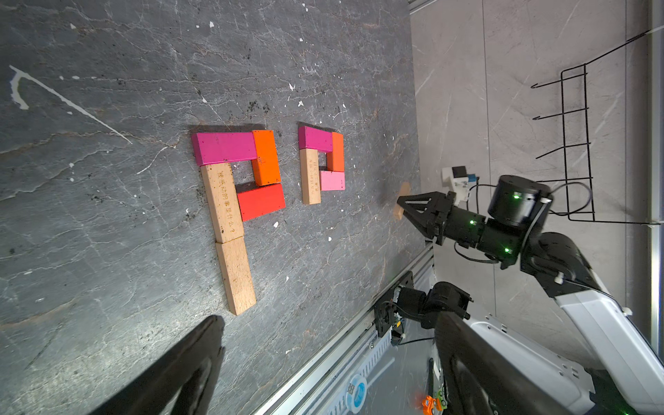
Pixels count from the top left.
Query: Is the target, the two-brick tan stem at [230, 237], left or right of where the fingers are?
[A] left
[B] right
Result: [A]
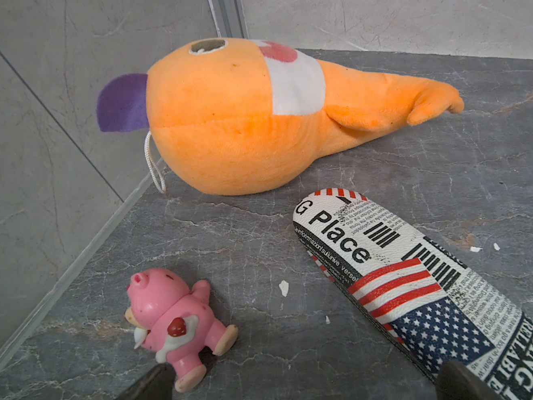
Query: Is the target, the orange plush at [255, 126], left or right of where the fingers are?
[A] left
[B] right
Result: [A]
